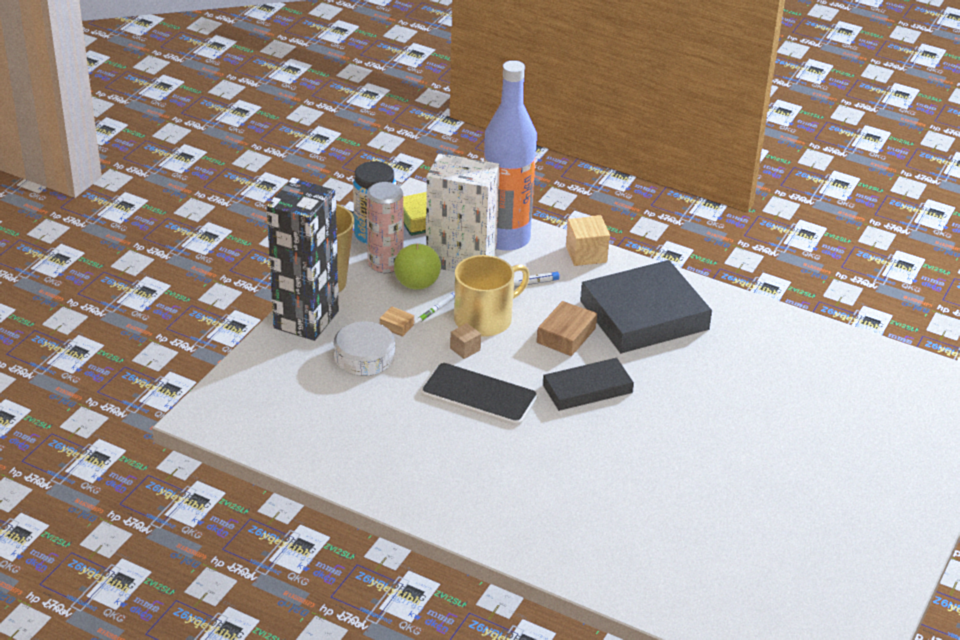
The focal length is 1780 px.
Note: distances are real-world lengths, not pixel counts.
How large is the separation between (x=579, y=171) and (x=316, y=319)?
78.12 inches

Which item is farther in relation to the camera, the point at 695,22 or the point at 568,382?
the point at 695,22

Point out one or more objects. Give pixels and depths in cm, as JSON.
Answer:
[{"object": "box", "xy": [645, 306], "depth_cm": 255.2}]

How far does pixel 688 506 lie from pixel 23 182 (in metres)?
2.50

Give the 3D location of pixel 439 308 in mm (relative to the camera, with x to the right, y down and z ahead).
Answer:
(-59, -17, 2590)

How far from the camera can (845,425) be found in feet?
7.95

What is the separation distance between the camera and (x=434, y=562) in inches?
132.73

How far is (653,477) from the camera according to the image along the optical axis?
7.658ft

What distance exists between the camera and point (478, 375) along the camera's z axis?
2.47 meters

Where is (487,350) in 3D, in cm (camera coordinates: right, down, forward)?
(1.1, 4.3, 252.5)

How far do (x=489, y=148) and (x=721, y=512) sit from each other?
2.181ft

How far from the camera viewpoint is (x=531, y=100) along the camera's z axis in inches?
173.75

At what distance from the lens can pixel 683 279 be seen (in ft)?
8.54

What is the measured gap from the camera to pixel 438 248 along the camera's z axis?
264.5 cm

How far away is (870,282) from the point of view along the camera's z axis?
4086mm

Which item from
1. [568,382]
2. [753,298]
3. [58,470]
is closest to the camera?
[568,382]

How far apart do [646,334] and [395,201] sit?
0.41 meters
